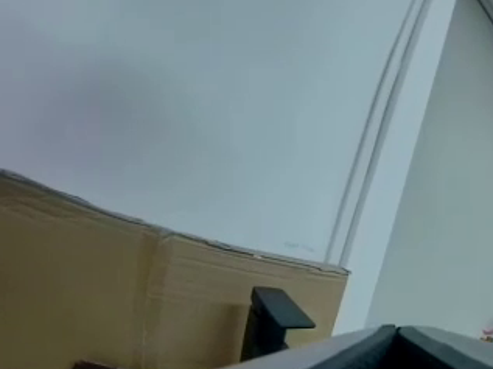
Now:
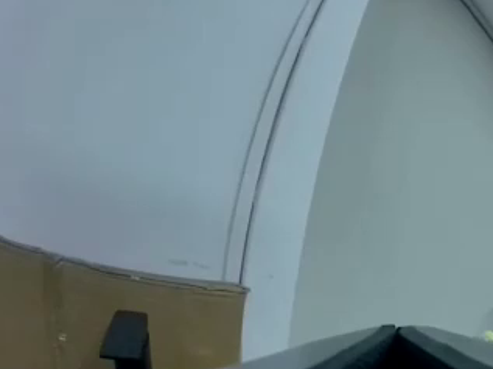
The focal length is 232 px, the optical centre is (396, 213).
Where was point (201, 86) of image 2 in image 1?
[323, 89]
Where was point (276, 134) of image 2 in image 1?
[382, 143]
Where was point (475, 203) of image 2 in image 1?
[492, 216]
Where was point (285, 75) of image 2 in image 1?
[387, 93]
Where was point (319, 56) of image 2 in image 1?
[414, 81]
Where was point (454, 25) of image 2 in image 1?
[490, 53]
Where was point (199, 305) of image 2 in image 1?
[310, 284]
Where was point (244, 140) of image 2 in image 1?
[355, 144]
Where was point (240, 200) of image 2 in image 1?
[348, 194]
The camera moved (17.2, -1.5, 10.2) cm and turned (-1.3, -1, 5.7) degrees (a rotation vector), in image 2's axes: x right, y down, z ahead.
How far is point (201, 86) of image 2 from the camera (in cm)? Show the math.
Same point in image 1: (323, 89)
Lens distortion: too large to triangulate
Depth by eye: about 29.2 cm
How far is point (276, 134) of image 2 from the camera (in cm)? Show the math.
Same point in image 1: (382, 143)
Lens distortion: too large to triangulate
Depth by eye: about 36.5 cm
